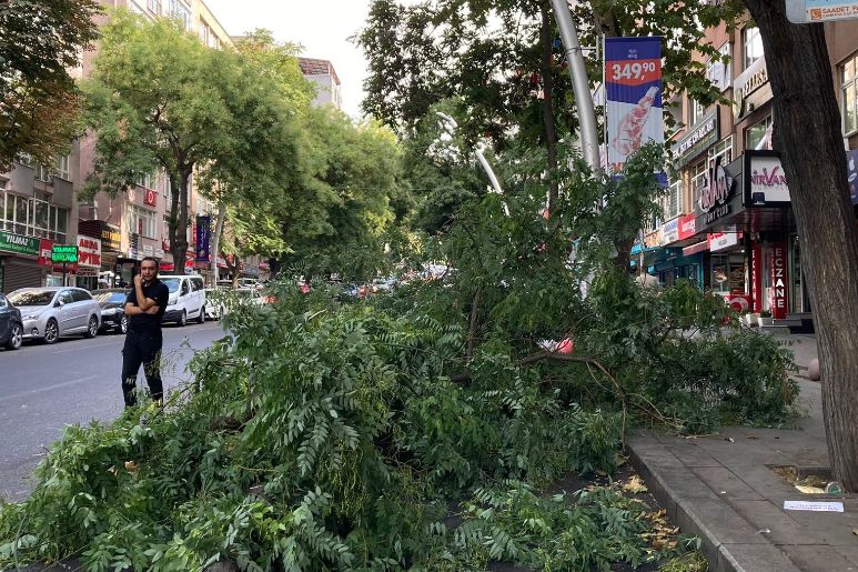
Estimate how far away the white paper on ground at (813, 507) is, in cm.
468.4
